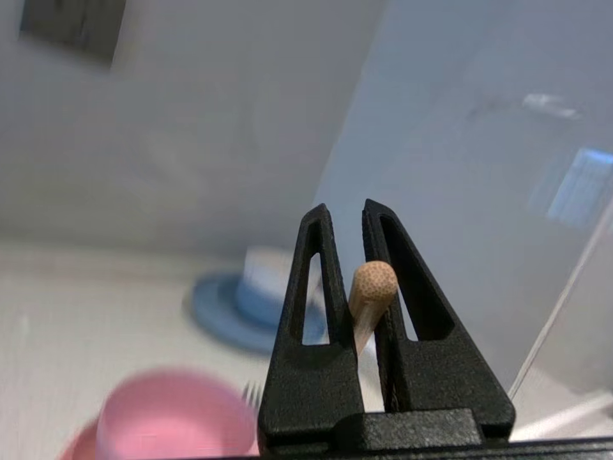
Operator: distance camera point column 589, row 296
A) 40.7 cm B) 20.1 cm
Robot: A)
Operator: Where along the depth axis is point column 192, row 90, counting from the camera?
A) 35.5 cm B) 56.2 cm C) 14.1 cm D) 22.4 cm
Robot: B)
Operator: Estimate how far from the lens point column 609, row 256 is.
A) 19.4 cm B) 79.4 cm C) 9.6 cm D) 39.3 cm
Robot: D)
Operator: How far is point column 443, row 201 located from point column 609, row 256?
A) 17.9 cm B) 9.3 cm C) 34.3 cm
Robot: A)
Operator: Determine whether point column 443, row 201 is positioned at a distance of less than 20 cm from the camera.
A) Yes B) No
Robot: B)
